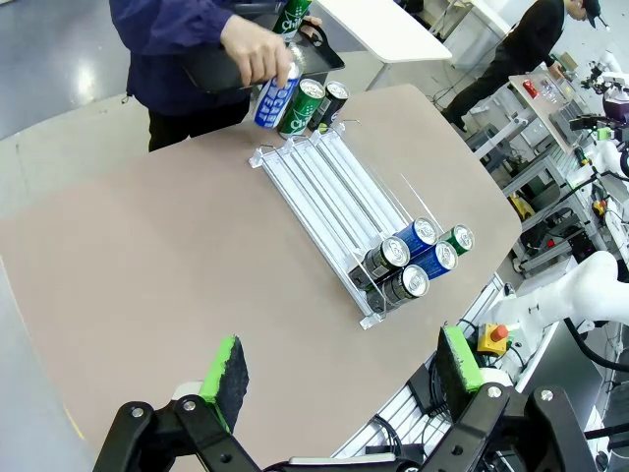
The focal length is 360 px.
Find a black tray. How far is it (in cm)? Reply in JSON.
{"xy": [210, 69], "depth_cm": 62.2}
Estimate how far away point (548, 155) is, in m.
1.749
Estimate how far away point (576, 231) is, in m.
1.944
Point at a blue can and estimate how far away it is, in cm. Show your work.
Position in the image: (439, 260)
Edge pixels: (428, 249), (444, 273)
Apparent size = √((444 − 428)² + (273 − 249)²) = 29 px
Physical size ≈ 4.8 cm
Distance = focal length × physical size / apparent size = 360 × 4.8 / 29 = 59.6 cm
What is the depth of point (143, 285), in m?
0.489
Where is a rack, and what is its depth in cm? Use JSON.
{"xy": [339, 199], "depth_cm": 70.2}
